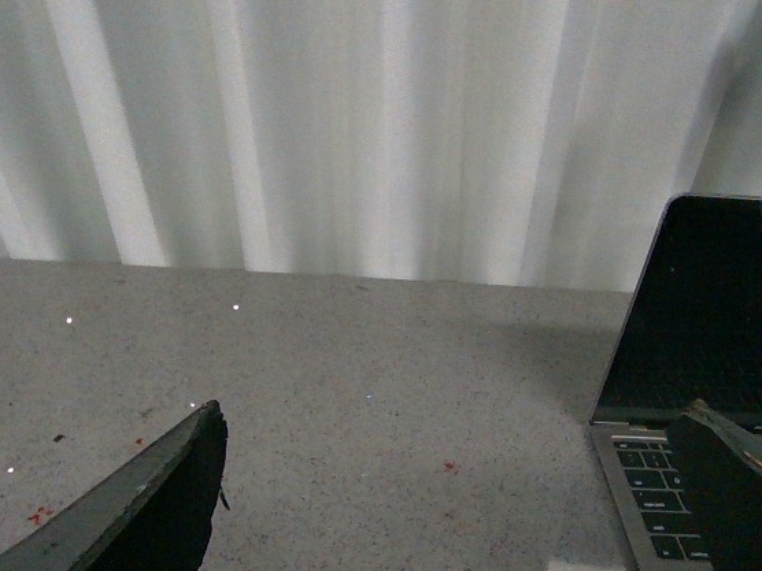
By how much, and which way, is the laptop @ 731,326 off to the side of the gripper?
223mm to the right
100mm forward along the gripper axis — would that still leave it short of the laptop @ 731,326?
yes
